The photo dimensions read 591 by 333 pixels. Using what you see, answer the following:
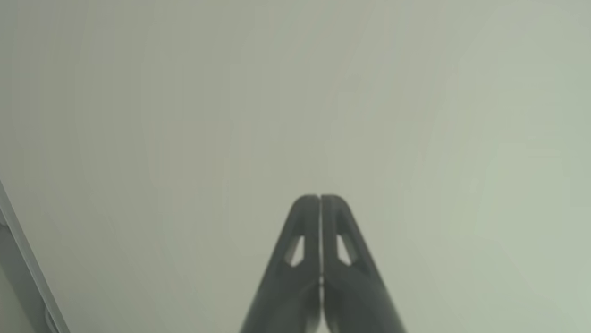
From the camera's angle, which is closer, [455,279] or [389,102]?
[389,102]

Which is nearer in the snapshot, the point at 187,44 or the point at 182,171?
the point at 187,44

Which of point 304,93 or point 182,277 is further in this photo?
point 182,277

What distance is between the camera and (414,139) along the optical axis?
70.1cm

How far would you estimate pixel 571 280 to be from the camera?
83.1cm

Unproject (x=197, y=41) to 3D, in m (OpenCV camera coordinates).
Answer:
(-0.137, -0.176, 0.630)

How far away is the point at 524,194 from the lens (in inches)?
29.43

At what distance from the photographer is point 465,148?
0.709 meters

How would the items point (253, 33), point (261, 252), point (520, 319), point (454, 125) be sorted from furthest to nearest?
point (520, 319) > point (261, 252) > point (454, 125) > point (253, 33)

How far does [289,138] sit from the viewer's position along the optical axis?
697 mm

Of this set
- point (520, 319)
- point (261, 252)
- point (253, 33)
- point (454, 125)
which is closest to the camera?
point (253, 33)

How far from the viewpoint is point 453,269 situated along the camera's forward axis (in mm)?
818

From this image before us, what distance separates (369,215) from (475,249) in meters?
0.223

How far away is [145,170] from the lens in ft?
2.348

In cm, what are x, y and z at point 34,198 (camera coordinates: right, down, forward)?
(-42.5, 5.2, 73.4)

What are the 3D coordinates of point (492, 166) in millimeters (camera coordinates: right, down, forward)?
(338, 1, 724)

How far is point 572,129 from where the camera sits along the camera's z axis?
2.284 ft

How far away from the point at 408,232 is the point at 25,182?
647mm

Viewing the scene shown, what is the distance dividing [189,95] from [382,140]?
306mm

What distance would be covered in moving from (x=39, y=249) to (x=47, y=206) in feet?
0.304

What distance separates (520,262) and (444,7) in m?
0.511

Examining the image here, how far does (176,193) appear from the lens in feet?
2.415

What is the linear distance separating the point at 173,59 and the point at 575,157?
67.8 cm
